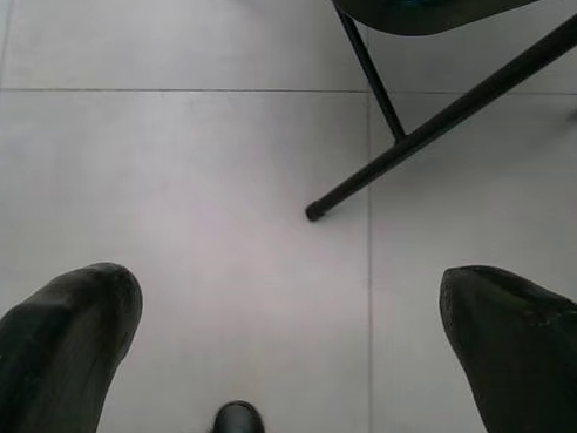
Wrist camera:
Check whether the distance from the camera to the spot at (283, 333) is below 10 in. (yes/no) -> no
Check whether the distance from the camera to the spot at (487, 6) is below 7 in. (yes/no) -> no
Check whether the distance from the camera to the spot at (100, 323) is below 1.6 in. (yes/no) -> no
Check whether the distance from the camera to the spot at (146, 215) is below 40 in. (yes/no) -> yes
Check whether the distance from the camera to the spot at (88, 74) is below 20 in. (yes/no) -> no
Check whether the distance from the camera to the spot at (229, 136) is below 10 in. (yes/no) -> no
